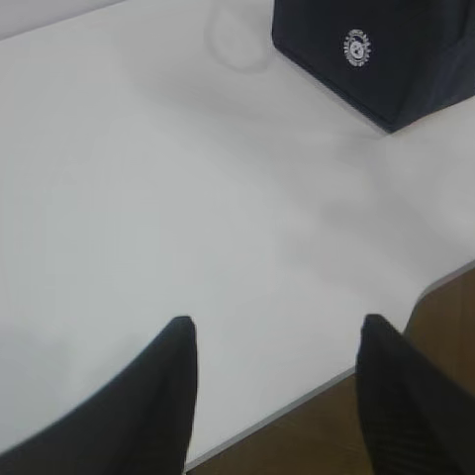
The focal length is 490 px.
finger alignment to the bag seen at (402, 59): 10.7 cm right, 5.2 cm up
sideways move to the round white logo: 7.8 cm right
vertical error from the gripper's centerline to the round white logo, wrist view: 5.9 cm up
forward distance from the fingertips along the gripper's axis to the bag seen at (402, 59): 32.4 cm
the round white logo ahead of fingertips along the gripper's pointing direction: 36.5 cm
